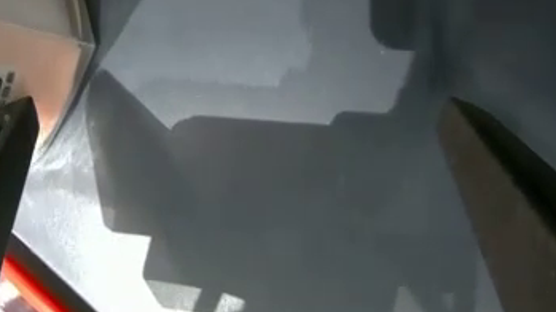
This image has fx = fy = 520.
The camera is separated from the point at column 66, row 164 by 15.8 cm.
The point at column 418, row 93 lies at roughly 15.0 cm from the camera.
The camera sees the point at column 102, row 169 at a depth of 15.8 cm.
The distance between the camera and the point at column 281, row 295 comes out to 16.1 cm.
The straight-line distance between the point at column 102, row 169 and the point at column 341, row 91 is 7.6 cm.
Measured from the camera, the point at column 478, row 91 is 14.9 cm away.
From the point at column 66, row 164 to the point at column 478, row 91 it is 12.2 cm.
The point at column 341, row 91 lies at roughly 15.1 cm from the camera.
